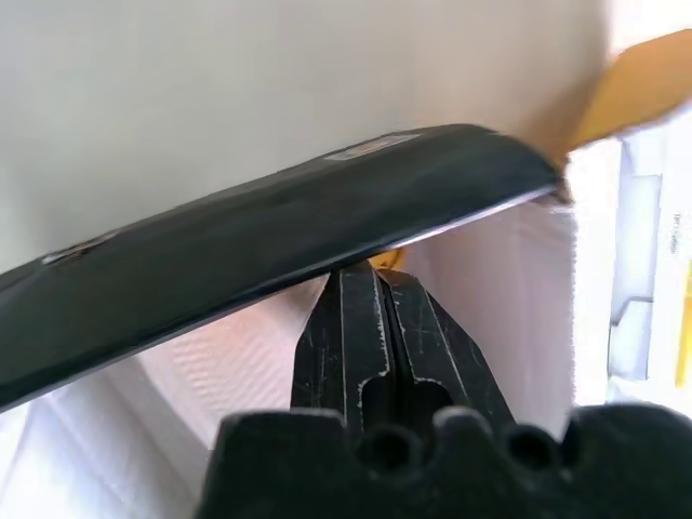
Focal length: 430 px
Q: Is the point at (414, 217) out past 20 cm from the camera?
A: no
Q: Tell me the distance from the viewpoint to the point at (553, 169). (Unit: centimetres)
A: 7.8 cm
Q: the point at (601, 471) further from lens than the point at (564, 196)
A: no
